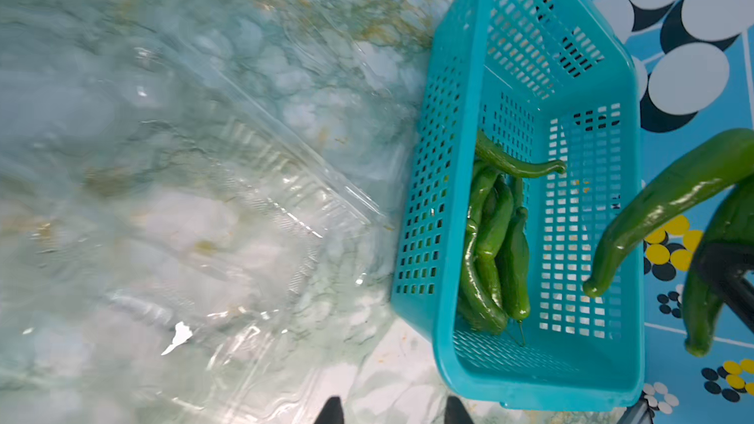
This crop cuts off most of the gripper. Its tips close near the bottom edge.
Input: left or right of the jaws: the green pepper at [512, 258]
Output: right
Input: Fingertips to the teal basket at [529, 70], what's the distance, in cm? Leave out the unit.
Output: 42
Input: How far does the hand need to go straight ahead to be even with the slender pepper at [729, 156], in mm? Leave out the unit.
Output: 90
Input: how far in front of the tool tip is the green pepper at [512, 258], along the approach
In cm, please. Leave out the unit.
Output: 20
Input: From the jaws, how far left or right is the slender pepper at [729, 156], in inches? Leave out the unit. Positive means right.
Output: +6
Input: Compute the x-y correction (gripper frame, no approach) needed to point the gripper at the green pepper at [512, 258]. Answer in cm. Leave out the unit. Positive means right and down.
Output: +11, +7
